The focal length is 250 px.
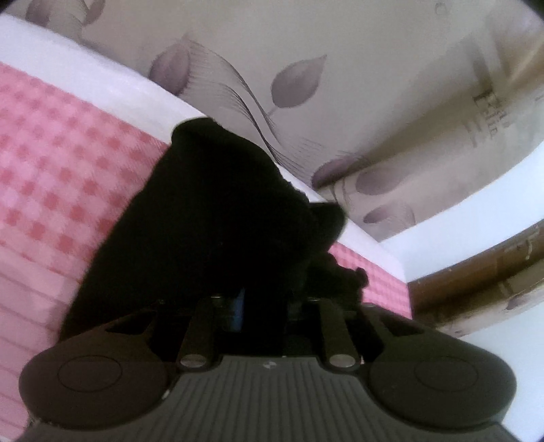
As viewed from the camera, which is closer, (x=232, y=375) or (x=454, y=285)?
(x=232, y=375)

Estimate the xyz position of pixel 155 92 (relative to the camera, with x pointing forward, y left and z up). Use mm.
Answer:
(246, 137, 154)

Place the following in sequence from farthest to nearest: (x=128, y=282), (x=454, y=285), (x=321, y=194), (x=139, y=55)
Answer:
(x=454, y=285)
(x=321, y=194)
(x=139, y=55)
(x=128, y=282)

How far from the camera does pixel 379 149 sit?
33.6 cm

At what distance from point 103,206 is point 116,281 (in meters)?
0.066

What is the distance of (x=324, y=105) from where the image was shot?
0.944 ft

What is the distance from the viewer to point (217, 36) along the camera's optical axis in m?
0.215

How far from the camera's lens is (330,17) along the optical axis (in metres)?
0.196

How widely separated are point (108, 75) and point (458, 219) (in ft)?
2.338

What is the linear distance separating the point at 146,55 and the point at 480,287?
4.659 ft

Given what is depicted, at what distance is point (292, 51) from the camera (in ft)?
0.763

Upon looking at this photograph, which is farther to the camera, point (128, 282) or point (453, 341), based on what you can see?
point (128, 282)

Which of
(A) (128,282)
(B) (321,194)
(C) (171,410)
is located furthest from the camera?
(B) (321,194)

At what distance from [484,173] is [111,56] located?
592 mm

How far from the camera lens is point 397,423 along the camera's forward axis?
0.035 m

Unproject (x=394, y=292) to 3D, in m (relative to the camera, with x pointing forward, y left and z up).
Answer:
(0.482, -0.261, -0.147)

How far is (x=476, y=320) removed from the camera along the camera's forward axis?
2.922ft

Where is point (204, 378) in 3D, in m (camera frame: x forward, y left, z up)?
(0.052, 0.017, -0.038)

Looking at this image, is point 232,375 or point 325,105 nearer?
point 232,375

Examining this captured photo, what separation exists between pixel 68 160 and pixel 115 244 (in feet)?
0.292

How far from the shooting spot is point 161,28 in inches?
7.76

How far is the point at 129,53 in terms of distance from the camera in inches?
8.46

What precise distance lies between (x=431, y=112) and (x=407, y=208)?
209 millimetres
